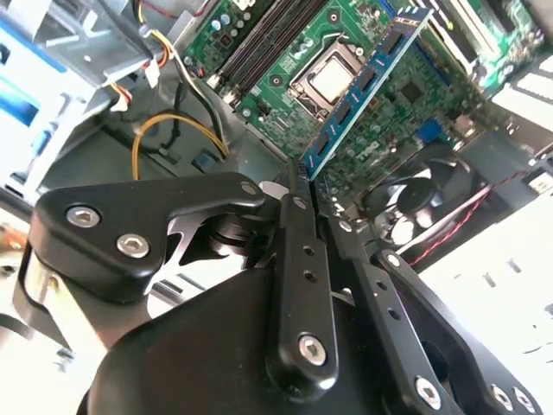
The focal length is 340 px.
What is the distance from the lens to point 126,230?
0.077m

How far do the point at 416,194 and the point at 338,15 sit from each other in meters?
0.170

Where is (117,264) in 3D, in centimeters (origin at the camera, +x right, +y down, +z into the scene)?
(-3.2, 1.2, 6.9)

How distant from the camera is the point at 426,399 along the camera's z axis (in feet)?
0.211

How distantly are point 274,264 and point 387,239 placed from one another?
20.9cm

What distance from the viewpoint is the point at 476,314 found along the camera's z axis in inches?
20.47

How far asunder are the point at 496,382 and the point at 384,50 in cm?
13.1

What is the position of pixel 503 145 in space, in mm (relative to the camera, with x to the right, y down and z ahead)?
(191, -50, 285)

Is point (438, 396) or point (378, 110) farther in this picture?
point (378, 110)

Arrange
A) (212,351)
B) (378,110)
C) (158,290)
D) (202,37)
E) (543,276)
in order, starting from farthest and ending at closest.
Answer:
(543,276) → (378,110) → (202,37) → (158,290) → (212,351)

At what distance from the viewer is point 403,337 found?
0.078m

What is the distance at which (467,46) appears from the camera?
0.250m

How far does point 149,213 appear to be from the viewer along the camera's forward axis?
85mm

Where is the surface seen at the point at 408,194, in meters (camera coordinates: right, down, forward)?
(0.113, -0.008, 0.291)

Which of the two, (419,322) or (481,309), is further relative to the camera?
(481,309)

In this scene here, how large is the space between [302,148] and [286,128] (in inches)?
1.11

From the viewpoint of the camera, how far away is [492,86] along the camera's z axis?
33.2cm

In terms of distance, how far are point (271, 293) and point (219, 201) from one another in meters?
0.034

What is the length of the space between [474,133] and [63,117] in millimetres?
334

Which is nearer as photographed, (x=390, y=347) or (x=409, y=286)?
(x=390, y=347)

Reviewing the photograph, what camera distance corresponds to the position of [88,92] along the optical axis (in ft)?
0.640

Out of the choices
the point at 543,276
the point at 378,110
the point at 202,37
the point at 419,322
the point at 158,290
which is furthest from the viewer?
the point at 543,276

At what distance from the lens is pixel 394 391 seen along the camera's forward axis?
0.216 feet
